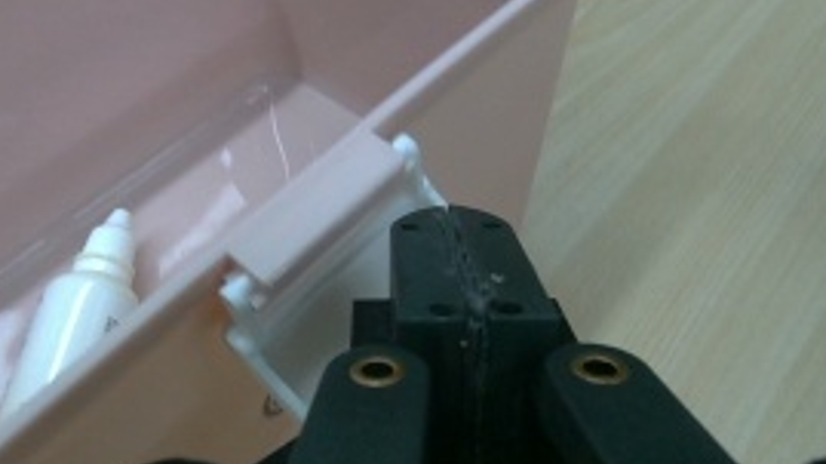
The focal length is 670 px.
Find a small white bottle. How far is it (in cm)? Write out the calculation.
Pixel: (87, 299)
Endpoints: (0, 407), (134, 244)
Apparent size = √((134 − 0)² + (407 − 244)²) = 211 px
True size ≈ 6.5 cm
Distance from the camera = focal length × true size ÷ apparent size = 670 × 6.5 ÷ 211 = 20.6 cm
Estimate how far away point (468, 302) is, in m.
0.082
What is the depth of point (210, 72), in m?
0.285
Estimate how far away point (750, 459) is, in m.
0.202
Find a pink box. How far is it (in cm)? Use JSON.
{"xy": [69, 32], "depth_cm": 23.2}
